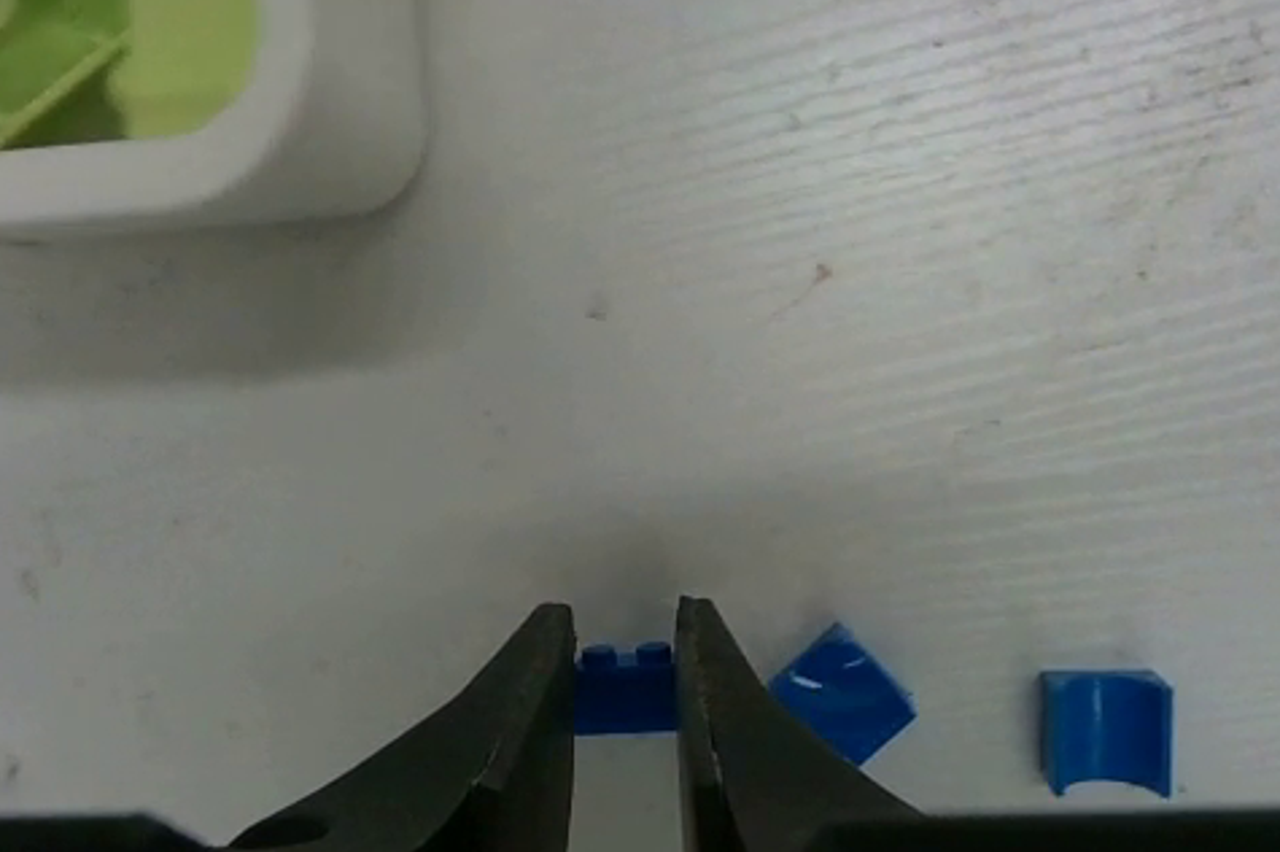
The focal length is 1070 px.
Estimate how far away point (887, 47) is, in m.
0.147
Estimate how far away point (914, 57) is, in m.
0.147
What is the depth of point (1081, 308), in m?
0.148
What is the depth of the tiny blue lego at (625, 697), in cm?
15.5
